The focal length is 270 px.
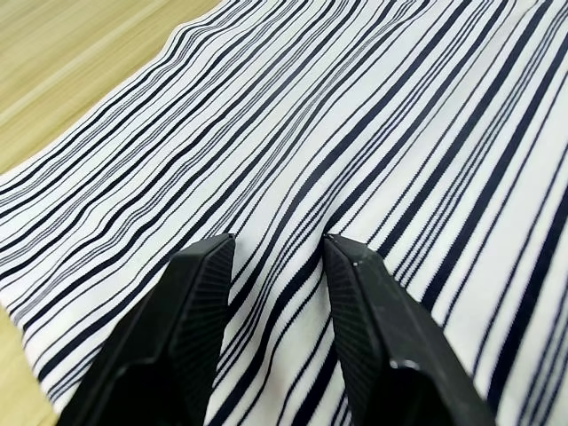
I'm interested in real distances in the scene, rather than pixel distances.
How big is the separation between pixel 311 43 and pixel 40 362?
20.9cm

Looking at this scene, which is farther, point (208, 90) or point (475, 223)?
point (208, 90)

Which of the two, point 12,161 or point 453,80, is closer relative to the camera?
point 453,80

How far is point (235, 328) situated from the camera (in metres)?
0.095

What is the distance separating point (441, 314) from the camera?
0.081m

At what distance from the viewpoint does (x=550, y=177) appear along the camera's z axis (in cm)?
9.6

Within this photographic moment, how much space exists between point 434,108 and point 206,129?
0.377ft

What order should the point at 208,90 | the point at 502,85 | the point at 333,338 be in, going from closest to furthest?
the point at 333,338, the point at 502,85, the point at 208,90

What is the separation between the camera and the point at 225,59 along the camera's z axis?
0.175 metres

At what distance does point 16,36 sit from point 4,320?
345mm

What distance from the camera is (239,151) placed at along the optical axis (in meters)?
0.140

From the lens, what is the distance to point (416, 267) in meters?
0.089

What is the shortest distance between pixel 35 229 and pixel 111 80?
116mm

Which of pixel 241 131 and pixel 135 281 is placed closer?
pixel 135 281

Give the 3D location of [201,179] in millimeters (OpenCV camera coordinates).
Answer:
(-44, -24, 135)

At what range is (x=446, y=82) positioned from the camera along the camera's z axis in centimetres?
12.8

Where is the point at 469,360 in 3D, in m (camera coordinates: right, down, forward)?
(0.051, 0.038, 0.076)

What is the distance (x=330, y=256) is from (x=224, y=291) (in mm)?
36

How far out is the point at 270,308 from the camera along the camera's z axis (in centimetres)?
9.4

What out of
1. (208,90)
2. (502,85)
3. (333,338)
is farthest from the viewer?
(208,90)

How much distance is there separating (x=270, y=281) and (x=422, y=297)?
50mm

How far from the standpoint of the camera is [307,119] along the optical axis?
13.4 cm

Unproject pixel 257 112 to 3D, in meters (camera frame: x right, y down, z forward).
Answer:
(-0.017, -0.064, 0.149)
